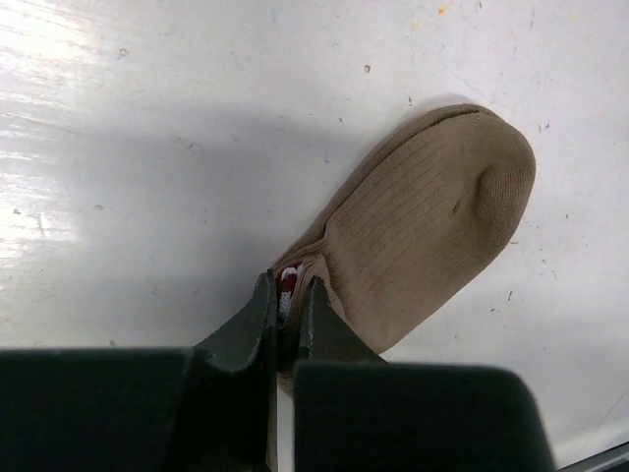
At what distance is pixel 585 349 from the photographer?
0.310 metres

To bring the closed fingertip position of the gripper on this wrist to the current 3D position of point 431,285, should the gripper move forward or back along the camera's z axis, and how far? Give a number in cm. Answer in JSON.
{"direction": "forward", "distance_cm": 4.3}

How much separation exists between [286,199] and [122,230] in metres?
0.060

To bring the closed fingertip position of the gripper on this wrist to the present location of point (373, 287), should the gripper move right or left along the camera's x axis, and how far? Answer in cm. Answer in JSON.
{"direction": "right", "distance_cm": 3.4}

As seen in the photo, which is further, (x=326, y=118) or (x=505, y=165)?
(x=505, y=165)

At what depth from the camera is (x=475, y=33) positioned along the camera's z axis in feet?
0.560

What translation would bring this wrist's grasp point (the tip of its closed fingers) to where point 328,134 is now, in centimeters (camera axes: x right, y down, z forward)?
(1.2, -5.9, 0.4)

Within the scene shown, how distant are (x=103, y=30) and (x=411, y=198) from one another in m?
0.128

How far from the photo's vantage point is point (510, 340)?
25.6cm

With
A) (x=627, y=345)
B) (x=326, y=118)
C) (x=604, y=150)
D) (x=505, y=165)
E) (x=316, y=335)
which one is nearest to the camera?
(x=316, y=335)

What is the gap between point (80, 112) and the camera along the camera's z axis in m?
0.115

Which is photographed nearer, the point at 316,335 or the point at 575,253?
the point at 316,335

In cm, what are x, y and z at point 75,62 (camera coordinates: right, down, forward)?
(-6.9, -5.1, 11.1)

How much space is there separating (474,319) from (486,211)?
3.02 inches

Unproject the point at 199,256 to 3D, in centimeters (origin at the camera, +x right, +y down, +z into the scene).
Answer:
(-4.3, 0.7, 14.4)

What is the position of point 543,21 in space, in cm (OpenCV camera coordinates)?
(11.3, -10.7, 18.7)

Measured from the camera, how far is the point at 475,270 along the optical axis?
19.8 centimetres

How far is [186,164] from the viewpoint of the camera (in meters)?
0.133

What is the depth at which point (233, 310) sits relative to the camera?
157 millimetres

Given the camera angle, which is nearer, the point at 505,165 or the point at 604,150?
the point at 505,165

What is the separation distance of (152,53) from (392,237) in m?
0.116

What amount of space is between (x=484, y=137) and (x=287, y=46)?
97 mm

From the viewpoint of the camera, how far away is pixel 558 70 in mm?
202

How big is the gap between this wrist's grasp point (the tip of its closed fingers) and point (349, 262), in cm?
2.9

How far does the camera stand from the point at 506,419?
3.1cm

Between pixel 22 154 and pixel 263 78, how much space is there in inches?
3.11

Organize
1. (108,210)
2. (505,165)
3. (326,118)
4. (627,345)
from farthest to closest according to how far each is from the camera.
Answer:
(627,345), (505,165), (326,118), (108,210)
